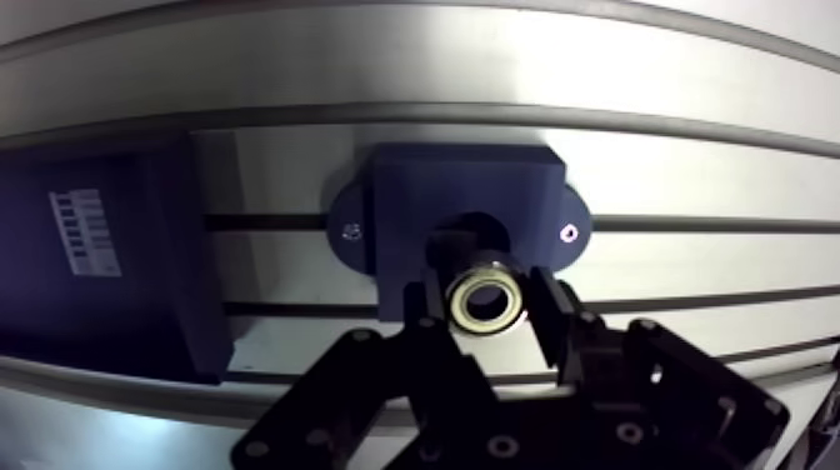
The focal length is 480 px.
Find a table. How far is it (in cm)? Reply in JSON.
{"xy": [500, 64], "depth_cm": 18.3}
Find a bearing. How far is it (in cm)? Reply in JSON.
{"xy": [490, 300], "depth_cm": 18.3}
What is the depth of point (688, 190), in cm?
20.7
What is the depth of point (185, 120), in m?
0.196
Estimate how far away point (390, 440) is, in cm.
27.1
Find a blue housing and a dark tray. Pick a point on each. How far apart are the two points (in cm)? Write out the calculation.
Blue housing: pixel (413, 200), depth ≈ 18.6 cm
Dark tray: pixel (86, 275), depth ≈ 22.3 cm
Difference in the image plane ≈ 18.2 cm
Depth difference = 22.3 - 18.6 = 3.7 cm
Distance = sqrt(difference in the image plane^2 + depth difference^2) = sqrt(18.2^2 + 3.7^2) = 18.6 cm
